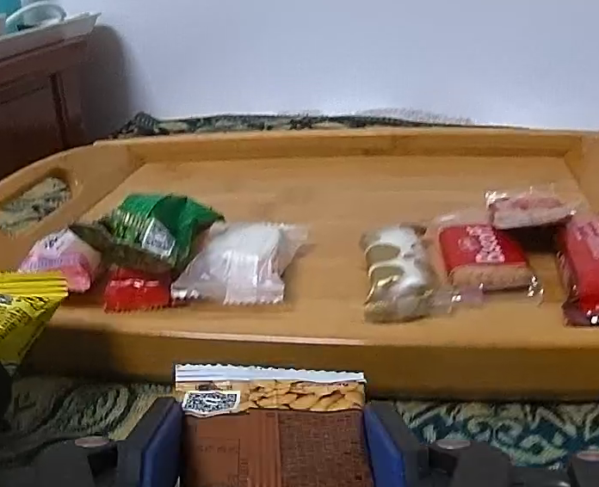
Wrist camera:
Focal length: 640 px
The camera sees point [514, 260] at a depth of twenty-six centimetres.
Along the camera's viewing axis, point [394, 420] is twelve centimetres out.
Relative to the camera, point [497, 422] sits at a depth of twenty centimetres.
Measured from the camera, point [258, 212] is thirty-six centimetres away.
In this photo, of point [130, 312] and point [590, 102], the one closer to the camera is point [130, 312].
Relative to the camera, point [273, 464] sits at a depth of twelve centimetres.
